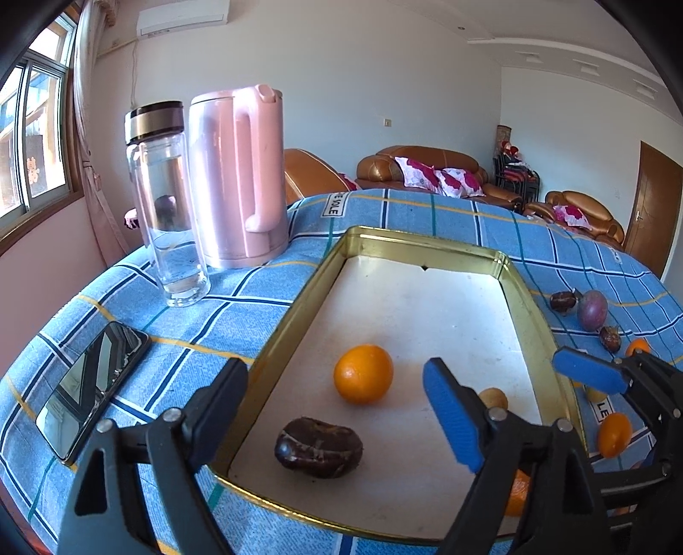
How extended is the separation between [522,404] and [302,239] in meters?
0.337

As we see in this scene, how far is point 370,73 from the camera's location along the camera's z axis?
199.8 cm

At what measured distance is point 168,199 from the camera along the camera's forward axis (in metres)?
0.203

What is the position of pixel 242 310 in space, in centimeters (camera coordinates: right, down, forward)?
(-9.1, 1.8, 24.7)

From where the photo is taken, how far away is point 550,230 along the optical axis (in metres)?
0.341

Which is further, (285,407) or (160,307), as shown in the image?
(160,307)

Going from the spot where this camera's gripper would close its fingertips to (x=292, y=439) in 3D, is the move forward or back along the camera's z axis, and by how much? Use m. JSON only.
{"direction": "back", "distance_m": 0.024}

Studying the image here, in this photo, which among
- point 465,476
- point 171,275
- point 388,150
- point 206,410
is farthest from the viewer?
point 388,150

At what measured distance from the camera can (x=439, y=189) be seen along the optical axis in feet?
7.248

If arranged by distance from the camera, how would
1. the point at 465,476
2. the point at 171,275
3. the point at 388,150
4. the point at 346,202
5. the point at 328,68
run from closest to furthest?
the point at 465,476, the point at 171,275, the point at 346,202, the point at 328,68, the point at 388,150

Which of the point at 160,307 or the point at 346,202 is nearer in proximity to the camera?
the point at 160,307

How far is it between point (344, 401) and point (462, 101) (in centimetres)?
407.0

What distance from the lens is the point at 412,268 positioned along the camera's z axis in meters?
0.301

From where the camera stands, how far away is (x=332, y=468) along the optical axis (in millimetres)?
99

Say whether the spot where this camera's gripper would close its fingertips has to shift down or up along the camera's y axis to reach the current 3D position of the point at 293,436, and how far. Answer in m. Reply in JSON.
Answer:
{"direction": "down", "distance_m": 0.033}

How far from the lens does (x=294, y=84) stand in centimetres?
180.6

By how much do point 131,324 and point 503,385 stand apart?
0.361 m

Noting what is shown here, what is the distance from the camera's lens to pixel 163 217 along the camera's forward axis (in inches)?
8.16

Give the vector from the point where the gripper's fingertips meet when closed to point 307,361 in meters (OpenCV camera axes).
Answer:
(-0.020, 0.017, 0.059)

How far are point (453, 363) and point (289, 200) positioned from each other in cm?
116.5

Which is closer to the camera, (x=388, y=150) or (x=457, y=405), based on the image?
(x=457, y=405)

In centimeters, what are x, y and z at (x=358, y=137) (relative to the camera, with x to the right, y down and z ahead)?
(24.9, -159.9, 236.2)

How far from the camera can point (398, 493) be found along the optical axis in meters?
0.109

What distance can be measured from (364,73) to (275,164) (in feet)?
9.107

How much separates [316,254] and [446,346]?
210mm

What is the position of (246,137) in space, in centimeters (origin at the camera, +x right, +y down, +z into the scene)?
(-9.4, -16.4, 23.2)

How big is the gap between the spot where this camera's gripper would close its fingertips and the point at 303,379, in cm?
5.7
